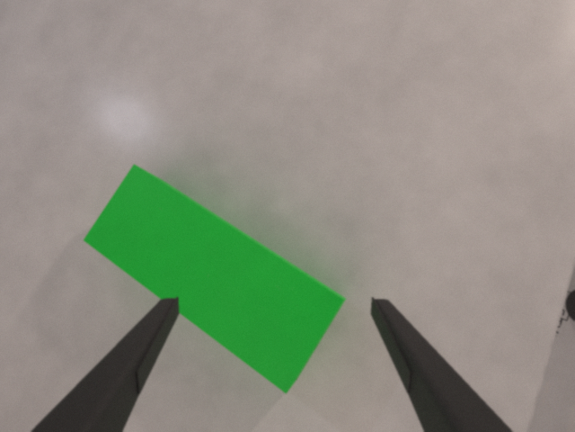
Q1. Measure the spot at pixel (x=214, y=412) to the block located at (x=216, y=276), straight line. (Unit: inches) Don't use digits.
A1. Four inches.

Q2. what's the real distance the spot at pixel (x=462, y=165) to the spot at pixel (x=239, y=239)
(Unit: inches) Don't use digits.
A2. Six inches.

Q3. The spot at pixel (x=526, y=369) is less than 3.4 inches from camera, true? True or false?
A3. False.

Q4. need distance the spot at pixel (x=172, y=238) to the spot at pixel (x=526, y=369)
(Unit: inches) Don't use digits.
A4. Nine inches.

